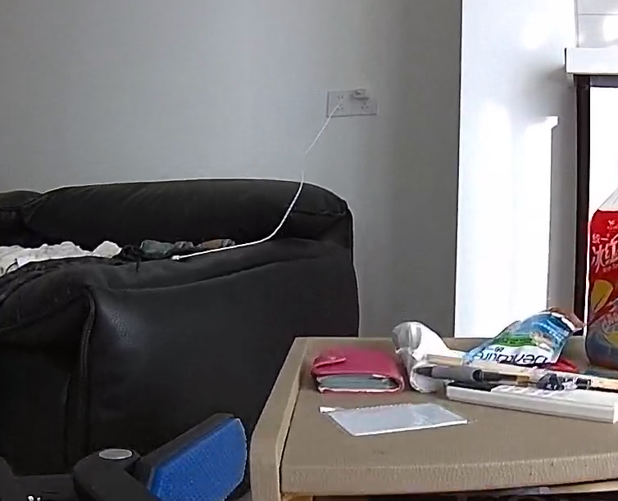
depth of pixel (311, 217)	66.1 inches.
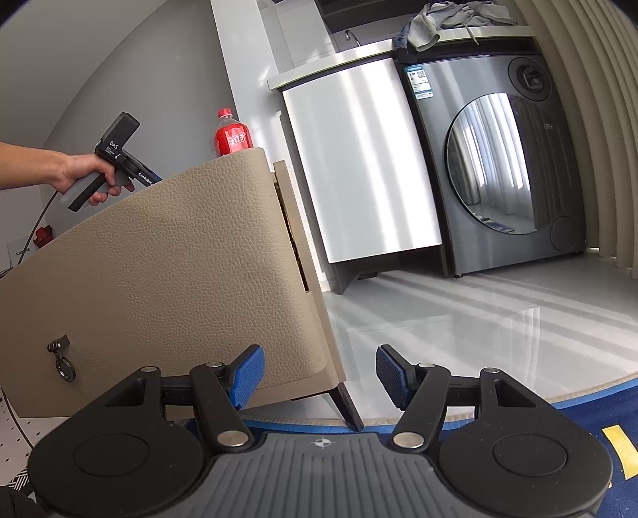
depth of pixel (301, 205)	50.2 inches.
